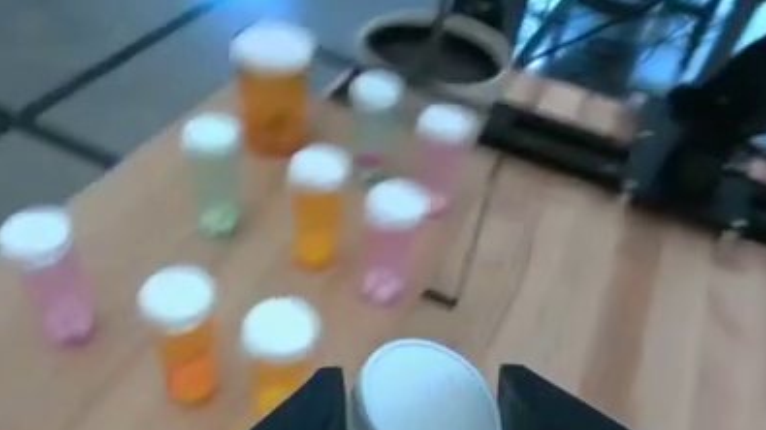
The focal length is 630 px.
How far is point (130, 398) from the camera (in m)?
0.27
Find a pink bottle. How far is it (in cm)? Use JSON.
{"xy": [35, 233], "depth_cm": 25.0}
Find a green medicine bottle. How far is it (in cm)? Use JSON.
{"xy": [212, 128], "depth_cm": 30.9}
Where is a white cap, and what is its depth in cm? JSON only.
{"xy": [423, 411], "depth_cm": 9.9}
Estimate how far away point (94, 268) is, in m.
0.32
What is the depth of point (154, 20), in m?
2.61
